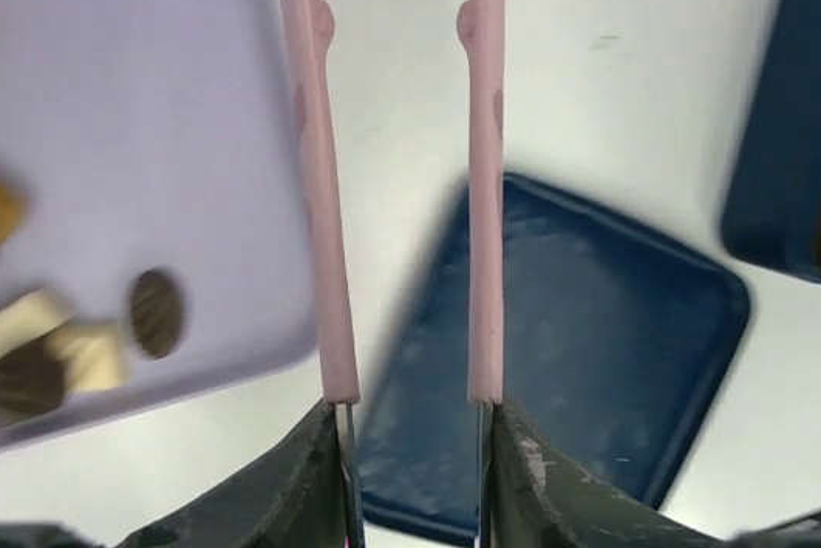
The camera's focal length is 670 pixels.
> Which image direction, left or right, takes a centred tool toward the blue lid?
right
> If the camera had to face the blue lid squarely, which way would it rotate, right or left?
right
